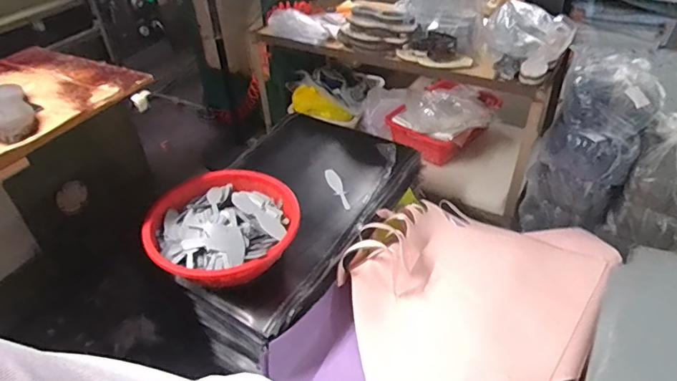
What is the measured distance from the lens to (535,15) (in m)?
1.598

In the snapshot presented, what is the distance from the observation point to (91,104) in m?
1.090

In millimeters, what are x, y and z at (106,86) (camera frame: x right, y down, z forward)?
(-571, -256, 1144)

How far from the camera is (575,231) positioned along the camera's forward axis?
1.605m

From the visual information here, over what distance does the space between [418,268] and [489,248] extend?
0.279 metres

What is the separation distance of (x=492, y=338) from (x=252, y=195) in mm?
780

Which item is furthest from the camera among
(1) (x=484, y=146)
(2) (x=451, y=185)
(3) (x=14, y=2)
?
(1) (x=484, y=146)

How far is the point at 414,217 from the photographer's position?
158.1 cm

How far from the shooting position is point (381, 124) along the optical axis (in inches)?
84.74

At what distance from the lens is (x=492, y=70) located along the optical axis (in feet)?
5.171

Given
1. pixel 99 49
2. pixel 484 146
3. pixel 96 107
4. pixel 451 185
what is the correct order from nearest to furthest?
pixel 96 107, pixel 99 49, pixel 451 185, pixel 484 146

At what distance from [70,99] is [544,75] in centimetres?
137.9

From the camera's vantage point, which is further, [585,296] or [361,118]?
[361,118]

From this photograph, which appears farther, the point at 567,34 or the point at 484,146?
the point at 484,146

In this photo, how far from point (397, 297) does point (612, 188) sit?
807 millimetres

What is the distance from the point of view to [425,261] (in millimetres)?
1473

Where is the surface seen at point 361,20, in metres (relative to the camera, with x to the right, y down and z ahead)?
(0.085, -0.644, 1.761)

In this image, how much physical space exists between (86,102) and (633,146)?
5.152ft

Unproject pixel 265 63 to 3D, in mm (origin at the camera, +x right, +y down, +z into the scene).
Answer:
(-345, -603, 2209)

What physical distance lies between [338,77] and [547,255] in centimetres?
128.0

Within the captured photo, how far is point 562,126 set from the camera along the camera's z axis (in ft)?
5.061

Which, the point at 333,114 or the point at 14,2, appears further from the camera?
the point at 333,114

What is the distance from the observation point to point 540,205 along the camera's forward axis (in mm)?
1664
